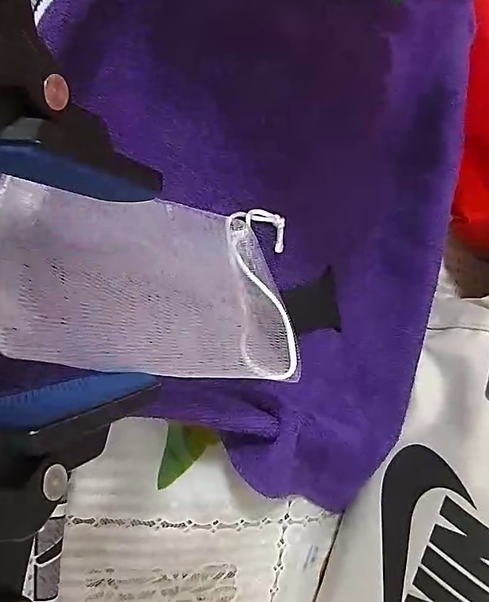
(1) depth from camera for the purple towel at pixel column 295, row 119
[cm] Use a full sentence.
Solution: The purple towel at pixel column 295, row 119 sits 22.7 cm from the camera.
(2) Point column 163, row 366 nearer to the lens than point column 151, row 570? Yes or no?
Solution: yes
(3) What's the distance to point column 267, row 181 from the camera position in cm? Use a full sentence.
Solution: In this image, the depth of point column 267, row 181 is roughly 21.9 cm.
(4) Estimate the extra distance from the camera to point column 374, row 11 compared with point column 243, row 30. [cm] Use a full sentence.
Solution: The additional distance from the camera to point column 374, row 11, beyond point column 243, row 30, is 4.7 cm.
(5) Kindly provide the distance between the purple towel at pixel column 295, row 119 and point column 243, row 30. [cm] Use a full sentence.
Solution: Going straight from the purple towel at pixel column 295, row 119 to point column 243, row 30 covers 5.1 cm.
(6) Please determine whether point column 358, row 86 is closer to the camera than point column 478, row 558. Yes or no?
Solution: no
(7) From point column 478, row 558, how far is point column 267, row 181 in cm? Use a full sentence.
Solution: The distance from point column 478, row 558 to point column 267, row 181 is 20.4 cm.
